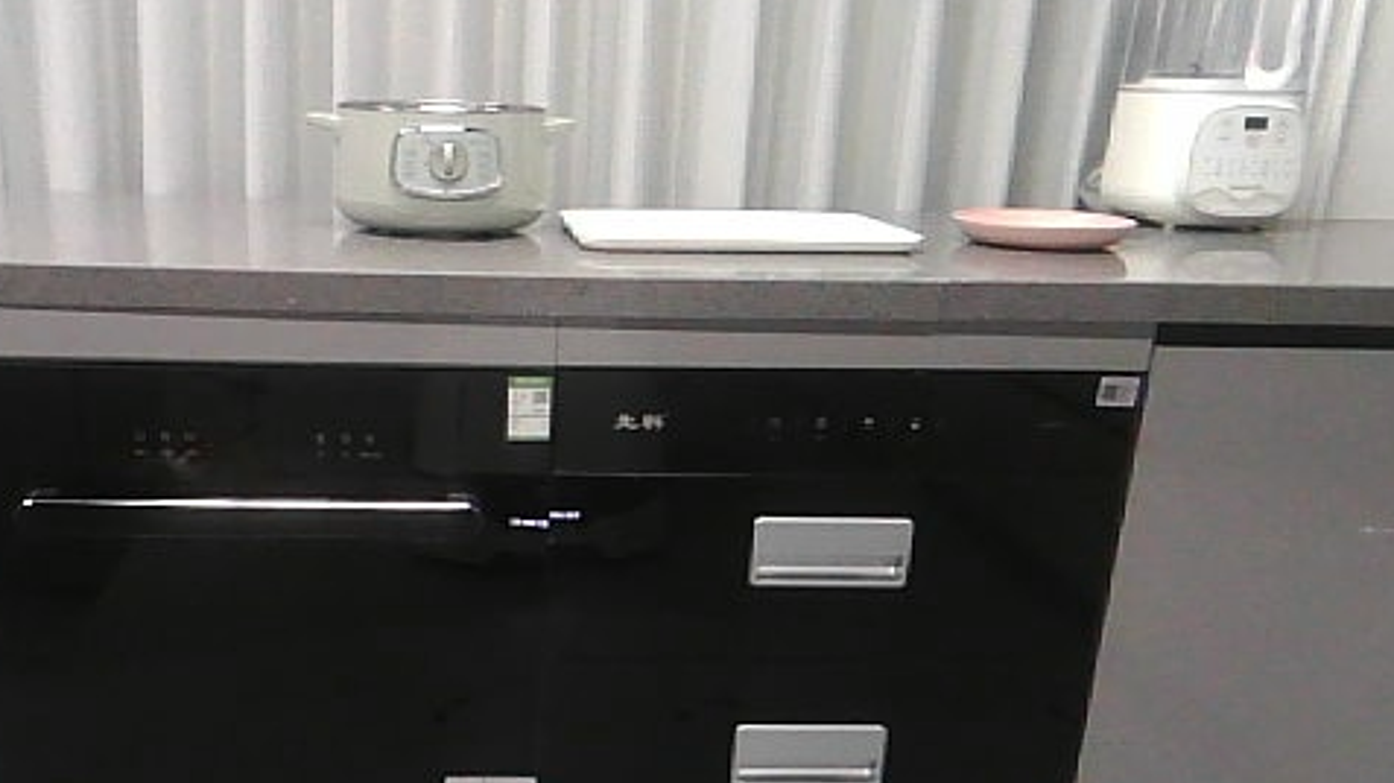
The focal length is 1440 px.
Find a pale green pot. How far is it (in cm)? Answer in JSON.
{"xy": [436, 167], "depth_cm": 153.8}
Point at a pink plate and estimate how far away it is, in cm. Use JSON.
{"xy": [1044, 229], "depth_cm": 157.7}
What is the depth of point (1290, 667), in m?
1.556
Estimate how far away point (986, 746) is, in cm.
158.1
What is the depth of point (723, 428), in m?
1.439
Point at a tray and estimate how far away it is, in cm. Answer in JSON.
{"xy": [743, 229], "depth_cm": 166.7}
